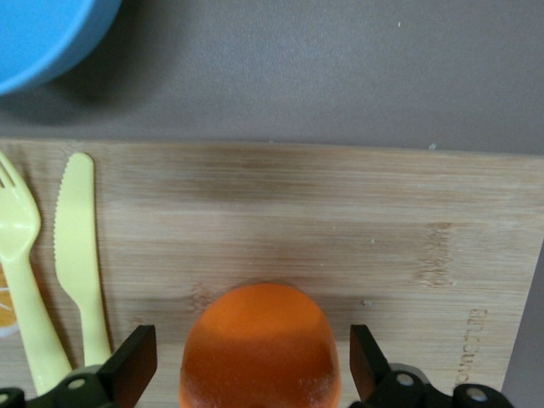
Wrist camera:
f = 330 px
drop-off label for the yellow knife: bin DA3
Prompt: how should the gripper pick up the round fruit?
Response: Center the jaws on either side of it and close gently so it doesn't roll away.

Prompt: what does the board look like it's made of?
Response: Wood, maybe bamboo

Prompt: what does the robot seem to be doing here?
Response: Reaching to grasp the orange

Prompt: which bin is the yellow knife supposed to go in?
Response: The yellow knife goes in bin DA3.

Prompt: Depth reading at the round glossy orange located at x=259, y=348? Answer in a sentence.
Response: I'd say 0.130 m.

